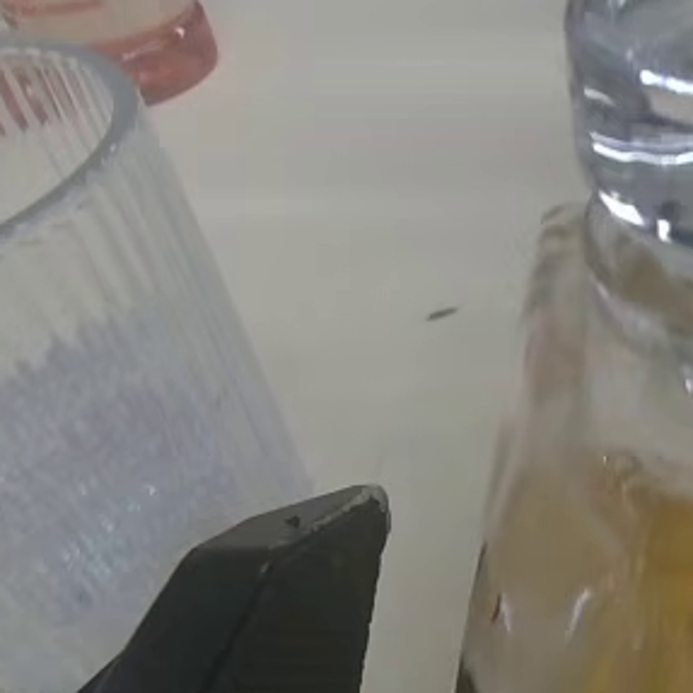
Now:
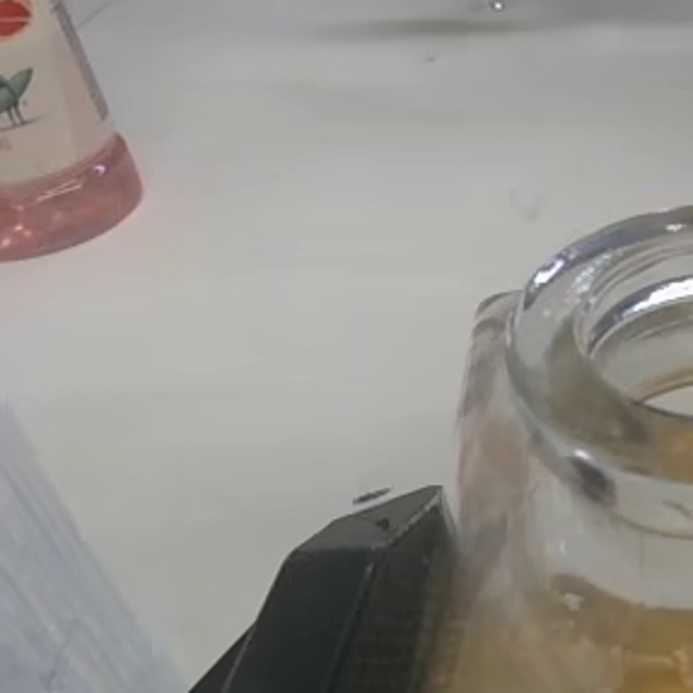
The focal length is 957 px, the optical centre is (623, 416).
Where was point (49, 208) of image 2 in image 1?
[136, 67]
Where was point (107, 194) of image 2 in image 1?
[187, 56]
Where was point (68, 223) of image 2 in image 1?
[154, 81]
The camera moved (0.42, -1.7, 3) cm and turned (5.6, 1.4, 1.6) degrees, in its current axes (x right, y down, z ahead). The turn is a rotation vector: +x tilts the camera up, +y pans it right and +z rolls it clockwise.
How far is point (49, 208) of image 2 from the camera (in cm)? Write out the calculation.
Match in image 1: (136, 67)
Lens distortion: too large to triangulate
Depth by eye ≈ 29.4 cm
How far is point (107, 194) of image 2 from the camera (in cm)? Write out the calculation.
Match in image 1: (187, 56)
Lens distortion: small
Without the rotation = (187, 56) rotated by (-5.6, -1.4, -1.6) degrees = (164, 168)
Shift in x = 164 - 107 = 57 px
Pixels from centre = 164 - 623 = -459 px
Depth = (focal length × move right - pixels from centre × move ahead) / shift = (957 × 0.42 - (-459) × 3) / 57 = (401.94 - (-1377)) / 57 = 1778.94 / 57 = 31.2 cm
